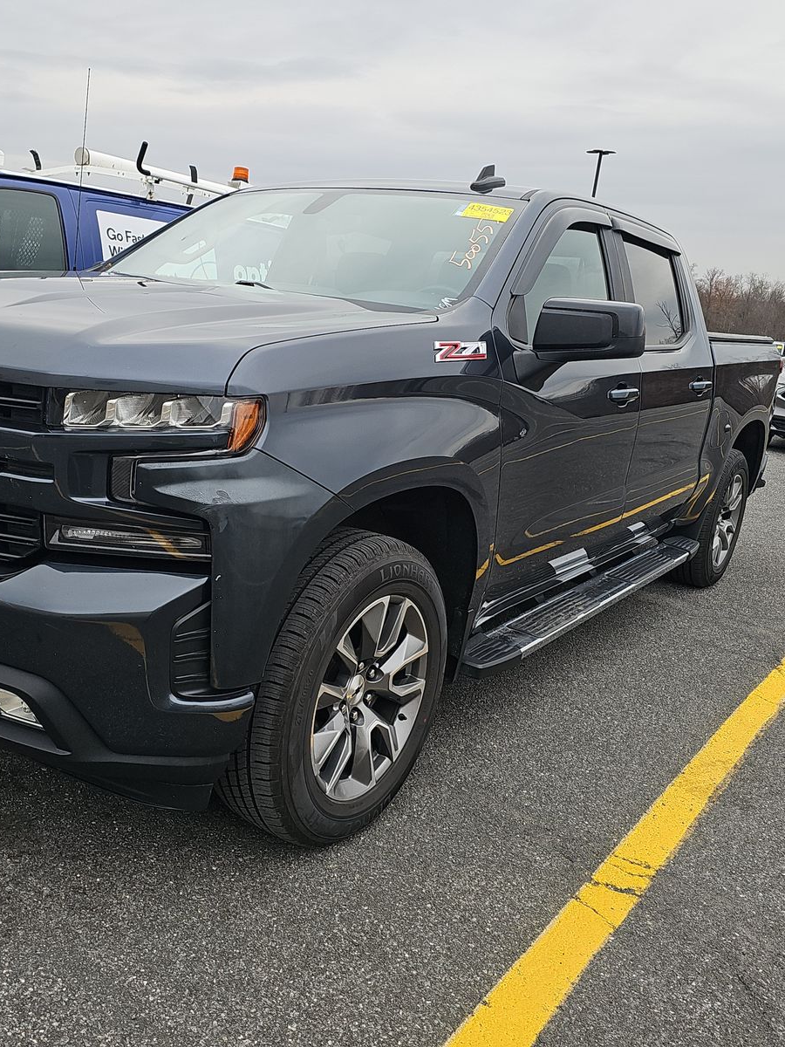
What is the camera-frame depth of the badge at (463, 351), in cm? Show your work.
Opposite edges: (434, 351), (487, 351)
Real size parallel to the image plane ≈ 13.3 cm
Size in pixels = 487 - 434 = 53 px
Focal length ≈ 930 px
Distance from the camera = focal length × real size / size in pixels = 930 × 13.3 / 53 = 233.4 cm
